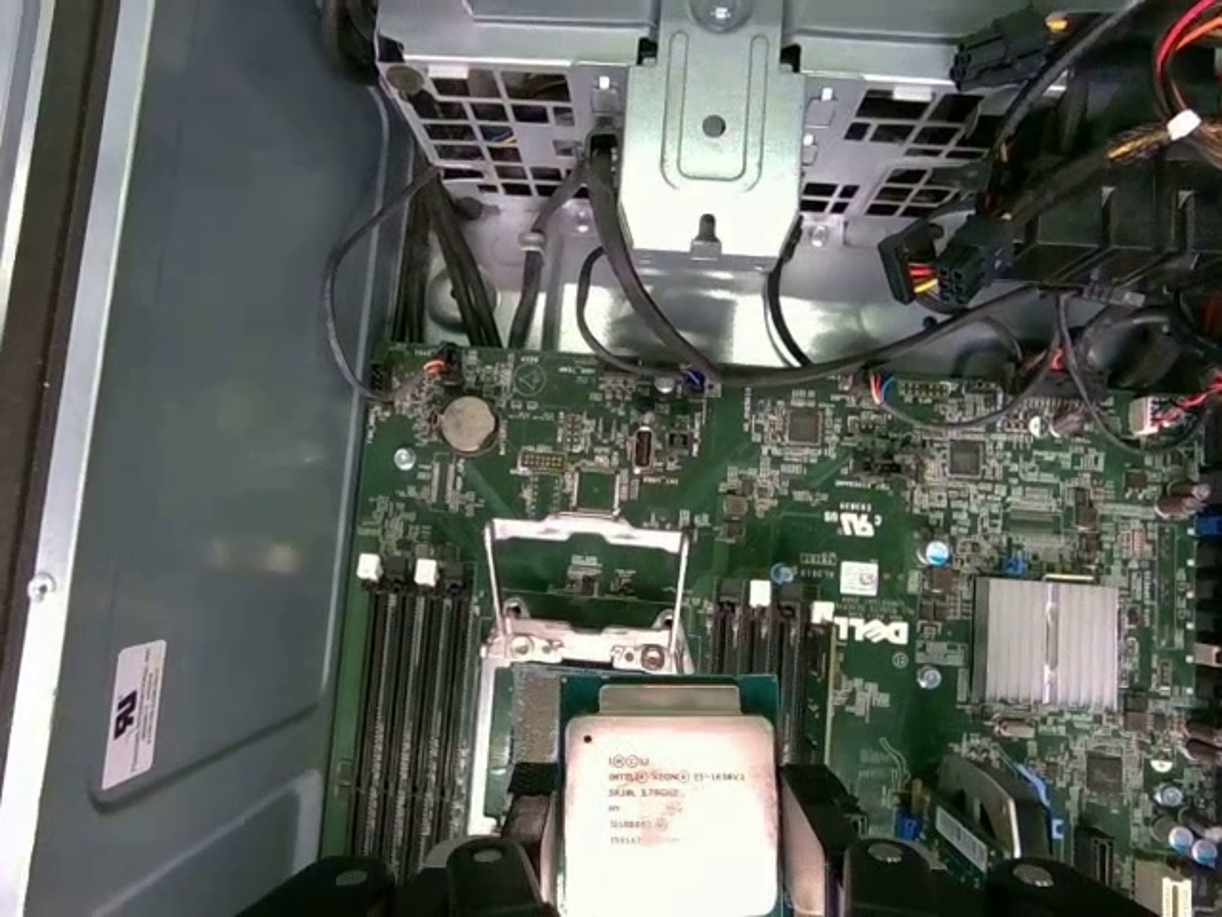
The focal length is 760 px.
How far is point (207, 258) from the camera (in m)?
0.178
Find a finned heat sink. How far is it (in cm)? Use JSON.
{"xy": [1045, 644], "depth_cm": 25.2}
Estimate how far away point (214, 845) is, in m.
0.208
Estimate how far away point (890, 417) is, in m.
0.275
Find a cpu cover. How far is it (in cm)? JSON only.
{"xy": [587, 545], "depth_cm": 27.5}
